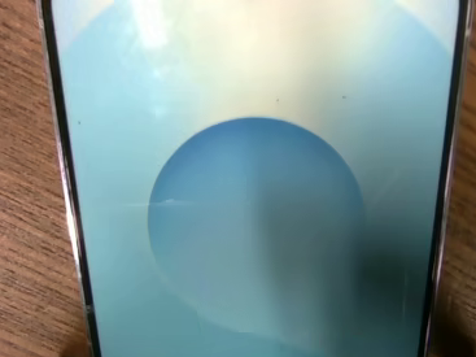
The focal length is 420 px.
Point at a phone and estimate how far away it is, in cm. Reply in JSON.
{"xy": [256, 112], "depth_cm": 7.9}
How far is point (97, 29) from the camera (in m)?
0.07
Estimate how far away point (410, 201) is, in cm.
8.5
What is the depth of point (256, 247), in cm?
8.6
